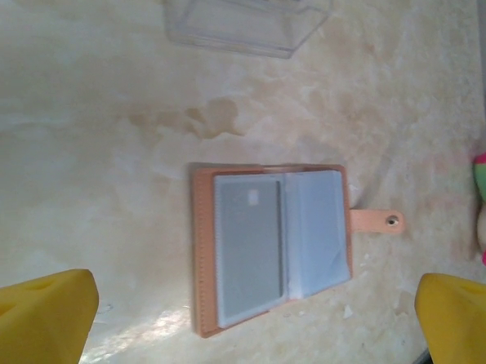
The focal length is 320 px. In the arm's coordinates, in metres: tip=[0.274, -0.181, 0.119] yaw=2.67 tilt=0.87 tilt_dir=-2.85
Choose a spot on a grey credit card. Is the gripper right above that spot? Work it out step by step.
Grey credit card: pixel (250, 246)
Going straight down, the gripper lands at: (127, 247)
Error right in the image ≈ 0.077 m
Error up in the image ≈ -0.004 m
Image right, in the arm's axes = (cos(yaw), sin(yaw)) = (cos(2.67), sin(2.67)) = (-0.891, 0.454)
Image up, in the arm's axes = (-sin(yaw), cos(yaw)) = (-0.454, -0.891)
Move = error right · image right + error up · image up = 0.077 · (-0.891, 0.454) + (-0.004) · (-0.454, -0.891) = (-0.067, 0.039) m
New position = tip + move = (0.274, -0.181) + (-0.067, 0.039) = (0.207, -0.142) m
Distance to move = √((-0.067)² + 0.039²) = 0.078 m
Lined up (within 0.02 m)? 0.078 ≥ 0.02, so no
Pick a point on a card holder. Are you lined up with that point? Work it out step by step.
Card holder: pixel (202, 250)
Going straight down, the gripper lands at: (127, 247)
Error right in the image ≈ 0.043 m
Error up in the image ≈ -0.004 m
Image right, in the arm's axes = (cos(yaw), sin(yaw)) = (cos(2.67), sin(2.67)) = (-0.891, 0.454)
Image up, in the arm's axes = (-sin(yaw), cos(yaw)) = (-0.454, -0.891)
Move = error right · image right + error up · image up = 0.043 · (-0.891, 0.454) + (-0.004) · (-0.454, -0.891) = (-0.036, 0.023) m
New position = tip + move = (0.274, -0.181) + (-0.036, 0.023) = (0.238, -0.158) m
Distance to move = √((-0.036)² + 0.023²) = 0.043 m
Lined up (within 0.02 m)? 0.043 ≥ 0.02, so no
